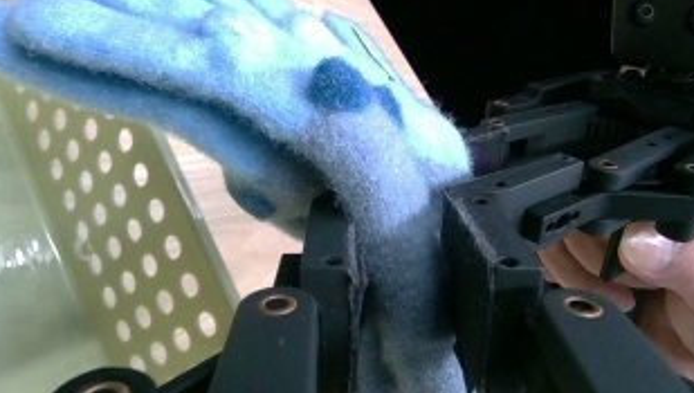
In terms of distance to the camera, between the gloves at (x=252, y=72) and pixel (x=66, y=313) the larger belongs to pixel (x=66, y=313).
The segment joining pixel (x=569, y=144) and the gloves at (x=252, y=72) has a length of 131 millimeters.
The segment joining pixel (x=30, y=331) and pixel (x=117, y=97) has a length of 151 millimeters.
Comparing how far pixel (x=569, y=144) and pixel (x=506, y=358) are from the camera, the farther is pixel (x=569, y=144).
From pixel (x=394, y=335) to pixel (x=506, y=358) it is 23 millimeters.
